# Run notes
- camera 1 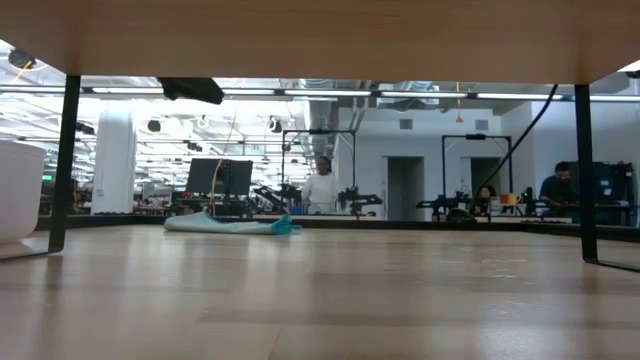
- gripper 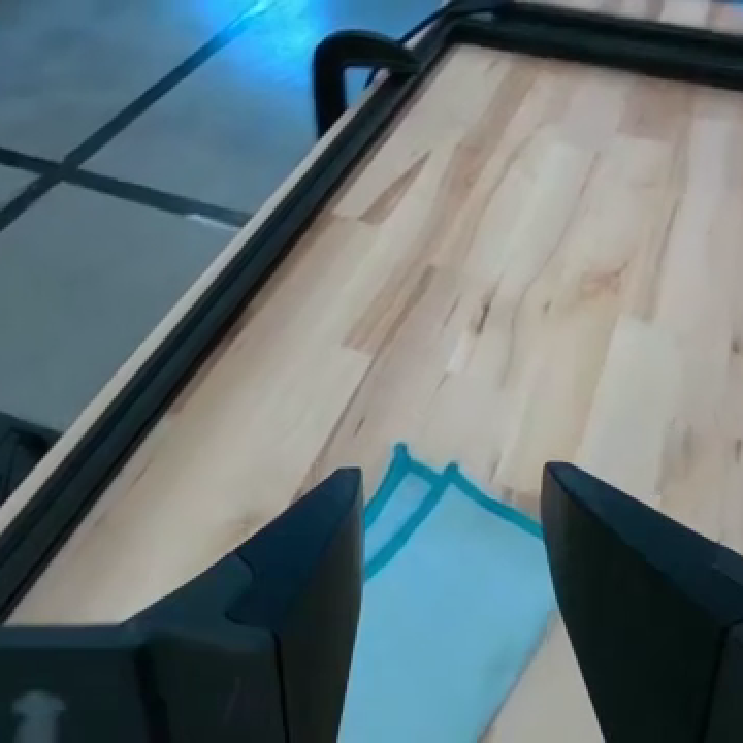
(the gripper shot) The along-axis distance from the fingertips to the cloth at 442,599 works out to 15.7 centimetres.
